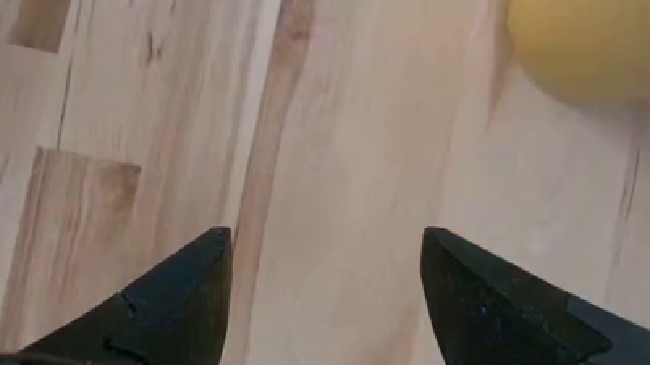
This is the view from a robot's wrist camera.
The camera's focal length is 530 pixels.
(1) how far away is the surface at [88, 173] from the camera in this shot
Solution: approximately 21.1 centimetres
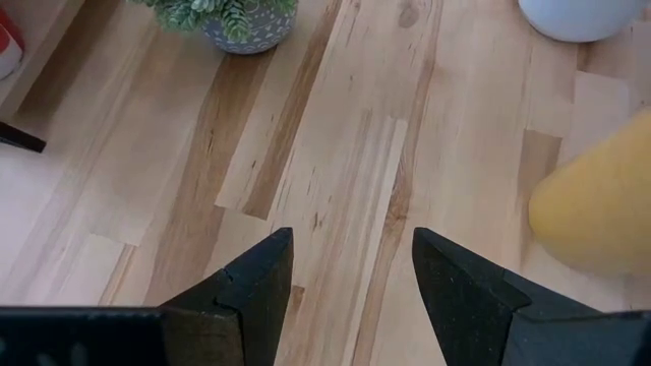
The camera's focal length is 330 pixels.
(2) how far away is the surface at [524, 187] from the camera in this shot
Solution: approximately 25.8 centimetres
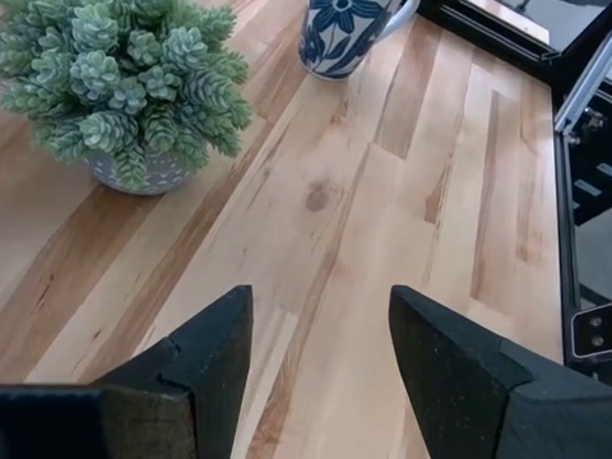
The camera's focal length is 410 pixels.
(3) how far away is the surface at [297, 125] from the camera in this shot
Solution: approximately 40.1 centimetres
